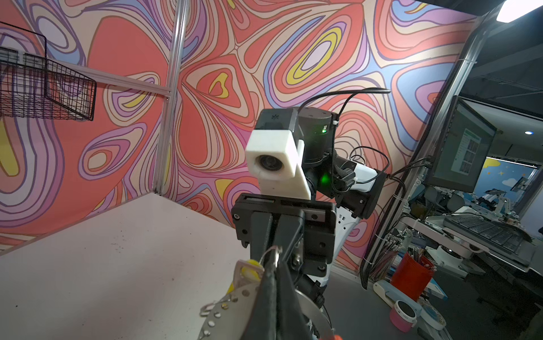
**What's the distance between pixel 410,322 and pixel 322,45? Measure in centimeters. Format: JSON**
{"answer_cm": 90.8}

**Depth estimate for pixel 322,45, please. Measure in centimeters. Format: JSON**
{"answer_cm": 67.9}

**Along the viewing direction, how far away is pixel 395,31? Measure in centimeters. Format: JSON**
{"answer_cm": 62.5}

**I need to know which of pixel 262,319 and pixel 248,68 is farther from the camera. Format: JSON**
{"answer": "pixel 248,68"}

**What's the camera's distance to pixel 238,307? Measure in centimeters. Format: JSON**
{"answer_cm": 9.7}

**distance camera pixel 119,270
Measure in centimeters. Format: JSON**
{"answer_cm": 52.8}

